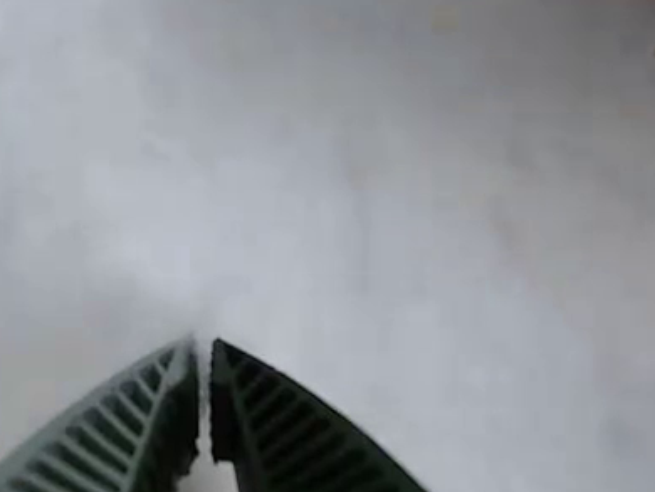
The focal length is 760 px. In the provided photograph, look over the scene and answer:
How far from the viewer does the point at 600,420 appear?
0.451 ft

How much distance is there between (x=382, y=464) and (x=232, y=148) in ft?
0.25

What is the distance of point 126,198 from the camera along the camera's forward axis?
153mm

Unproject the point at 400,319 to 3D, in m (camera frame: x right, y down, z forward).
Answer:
(0.013, 0.014, 0.143)

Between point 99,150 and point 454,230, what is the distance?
74 mm

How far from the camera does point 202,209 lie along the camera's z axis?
0.15 m

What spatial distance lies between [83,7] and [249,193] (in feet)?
0.19

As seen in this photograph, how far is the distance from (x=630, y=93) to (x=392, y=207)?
4.7 centimetres

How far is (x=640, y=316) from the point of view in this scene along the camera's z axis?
139 millimetres

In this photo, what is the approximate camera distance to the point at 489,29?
0.15m

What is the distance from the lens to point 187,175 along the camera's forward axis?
0.498ft

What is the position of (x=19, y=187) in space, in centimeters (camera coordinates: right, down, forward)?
(-6.6, -1.3, 15.6)

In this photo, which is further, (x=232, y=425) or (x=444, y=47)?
(x=444, y=47)

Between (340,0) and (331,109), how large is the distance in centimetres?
2.2

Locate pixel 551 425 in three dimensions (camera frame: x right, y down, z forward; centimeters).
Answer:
(3.9, 3.1, 13.8)

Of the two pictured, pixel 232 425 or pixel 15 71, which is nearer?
pixel 232 425

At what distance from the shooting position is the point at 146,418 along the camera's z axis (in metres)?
0.11

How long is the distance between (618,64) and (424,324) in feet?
0.19

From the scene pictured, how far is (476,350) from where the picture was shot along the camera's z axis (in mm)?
141

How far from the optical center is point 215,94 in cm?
15.3

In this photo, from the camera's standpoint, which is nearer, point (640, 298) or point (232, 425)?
point (232, 425)
